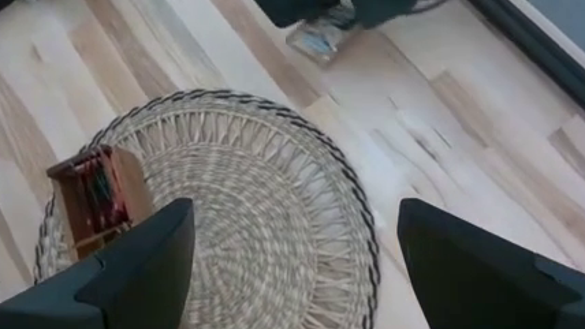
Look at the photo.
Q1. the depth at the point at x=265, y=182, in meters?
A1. 0.478

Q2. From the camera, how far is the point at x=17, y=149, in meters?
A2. 0.516

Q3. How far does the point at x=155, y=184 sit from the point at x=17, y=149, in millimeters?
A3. 191

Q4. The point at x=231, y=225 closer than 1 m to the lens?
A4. yes

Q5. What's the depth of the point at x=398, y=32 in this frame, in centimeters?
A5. 50.3

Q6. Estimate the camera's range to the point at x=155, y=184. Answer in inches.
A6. 19.2

